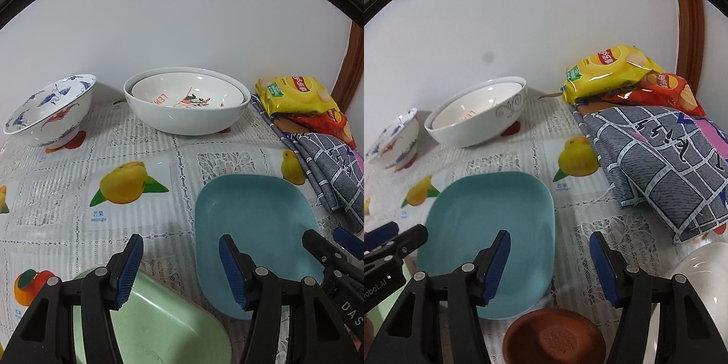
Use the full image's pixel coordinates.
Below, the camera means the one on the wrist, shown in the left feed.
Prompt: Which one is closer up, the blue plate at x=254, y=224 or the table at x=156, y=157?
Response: the blue plate

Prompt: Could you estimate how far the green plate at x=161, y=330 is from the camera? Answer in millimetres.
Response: ~98 millimetres

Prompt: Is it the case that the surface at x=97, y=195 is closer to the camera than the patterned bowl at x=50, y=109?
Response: yes

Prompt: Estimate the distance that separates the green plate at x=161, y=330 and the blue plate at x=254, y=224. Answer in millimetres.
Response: ~137 millimetres

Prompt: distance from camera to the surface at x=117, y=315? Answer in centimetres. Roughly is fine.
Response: ~10 centimetres

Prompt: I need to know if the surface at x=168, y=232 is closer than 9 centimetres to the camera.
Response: no

